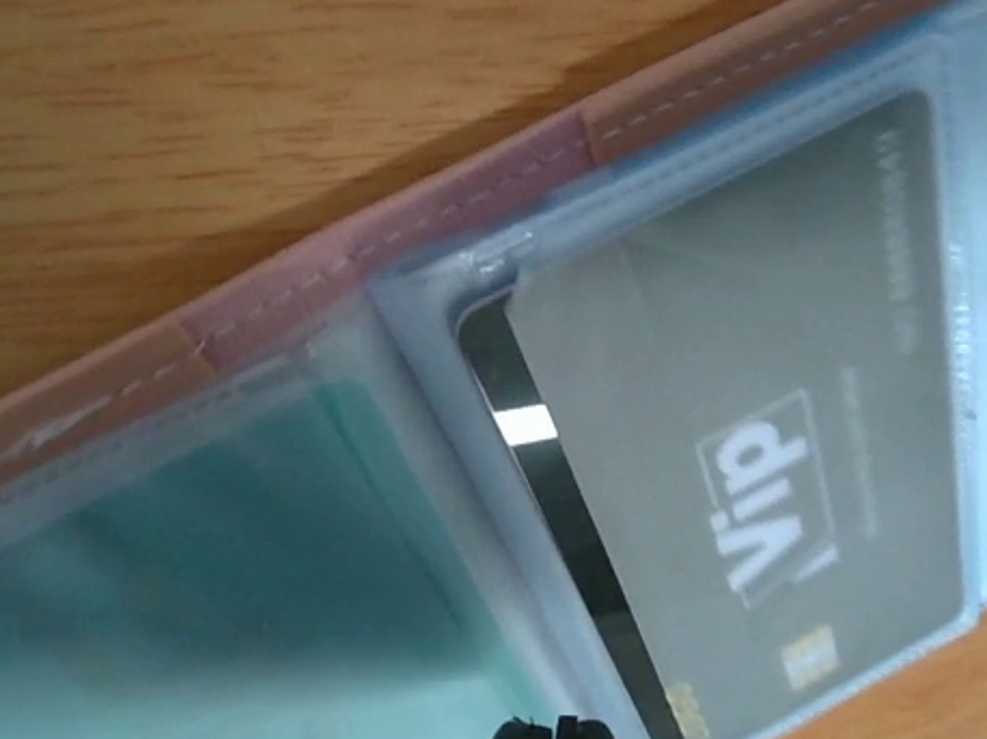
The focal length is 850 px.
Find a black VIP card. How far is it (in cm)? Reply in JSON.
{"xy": [738, 468], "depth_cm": 10.1}
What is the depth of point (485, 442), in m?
0.09
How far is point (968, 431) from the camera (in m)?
0.11
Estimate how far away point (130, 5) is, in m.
0.07
